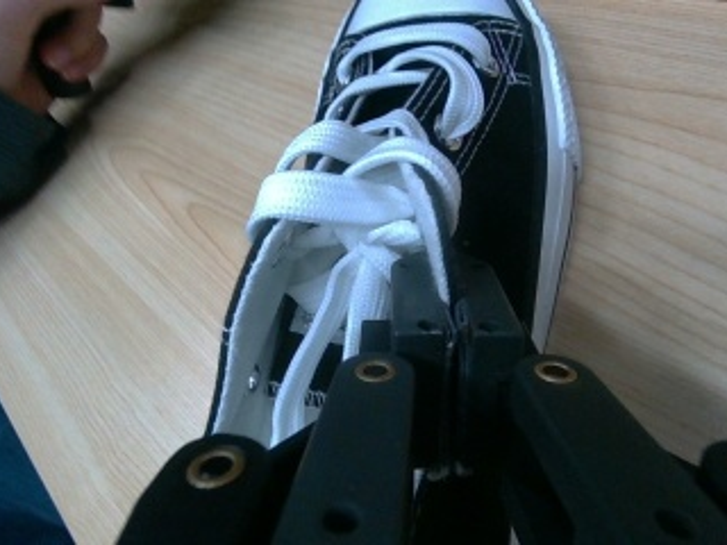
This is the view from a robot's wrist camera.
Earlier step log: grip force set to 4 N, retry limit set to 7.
Estimate the true distance between the sneaker at (441, 103) and the spot at (682, 280). Answer in centimeters. Reply in plain English.
roughly 8.9 cm
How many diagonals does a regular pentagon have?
A regular pentagon has five diagonals.
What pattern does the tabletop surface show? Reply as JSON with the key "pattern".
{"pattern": "wood grain"}
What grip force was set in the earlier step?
The grip force was set to 4 N.
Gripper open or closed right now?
Closed, or nearly so
So how far away from us is the spot at (362, 178) in this picture? Answer in centimeters. Reply in plain English.
Roughly 11.2 cm.
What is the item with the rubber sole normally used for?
It is worn on the foot for walking and everyday wear.
Give me the range from the camera to the sneaker at (441, 103). Answer in centimeters. Reply in plain English.
It's 14.8 cm away.
